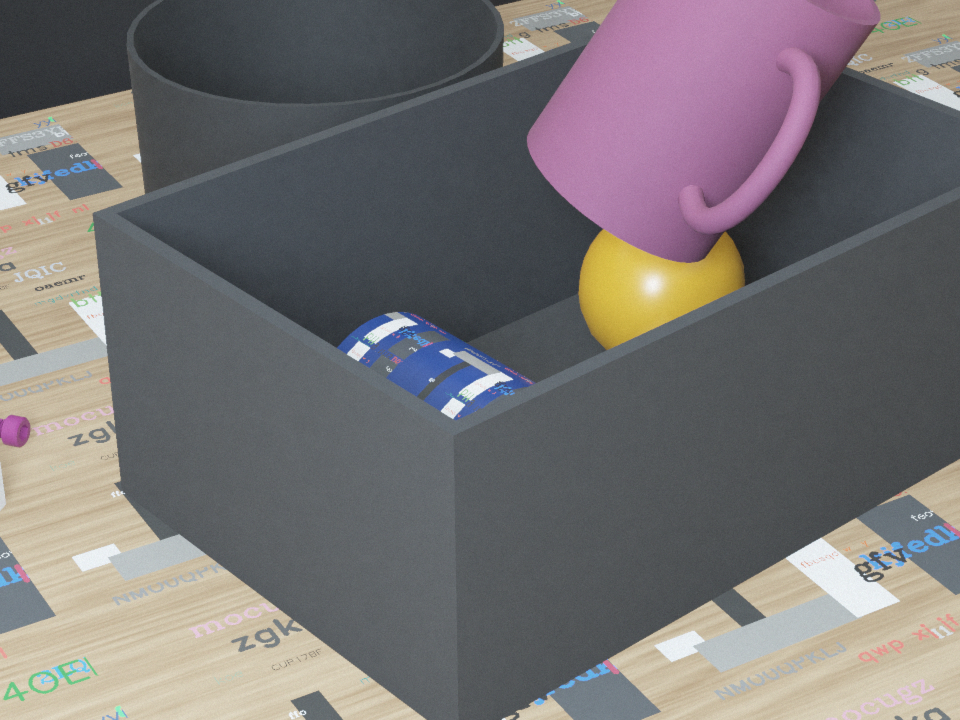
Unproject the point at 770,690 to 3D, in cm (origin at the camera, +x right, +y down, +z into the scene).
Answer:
(9.8, 11.2, 77.6)

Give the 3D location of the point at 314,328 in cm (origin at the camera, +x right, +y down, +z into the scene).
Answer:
(-6.6, -1.3, 91.1)

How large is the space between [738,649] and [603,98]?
211 mm

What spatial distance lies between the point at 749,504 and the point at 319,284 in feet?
0.656

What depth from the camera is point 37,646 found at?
0.801 m

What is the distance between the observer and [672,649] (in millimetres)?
796

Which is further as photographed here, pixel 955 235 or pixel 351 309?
pixel 351 309

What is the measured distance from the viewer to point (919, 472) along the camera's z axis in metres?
0.882

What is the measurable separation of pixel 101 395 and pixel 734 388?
0.964 feet

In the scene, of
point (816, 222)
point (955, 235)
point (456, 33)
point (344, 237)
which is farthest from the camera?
point (456, 33)

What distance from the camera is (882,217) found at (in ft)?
3.071

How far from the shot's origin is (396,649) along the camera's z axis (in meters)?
0.764

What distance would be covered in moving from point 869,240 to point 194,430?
24.8 centimetres

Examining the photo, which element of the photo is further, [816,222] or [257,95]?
[257,95]

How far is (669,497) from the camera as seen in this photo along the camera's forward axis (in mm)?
779

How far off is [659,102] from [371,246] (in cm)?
14.0

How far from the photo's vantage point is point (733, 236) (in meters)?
1.009

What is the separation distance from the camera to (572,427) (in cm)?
73.0

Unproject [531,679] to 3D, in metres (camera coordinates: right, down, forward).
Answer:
(0.017, 0.107, 0.767)

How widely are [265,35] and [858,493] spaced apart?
413 millimetres

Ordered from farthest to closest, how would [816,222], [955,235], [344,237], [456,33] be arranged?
[456,33] → [816,222] → [344,237] → [955,235]

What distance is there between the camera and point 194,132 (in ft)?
3.235
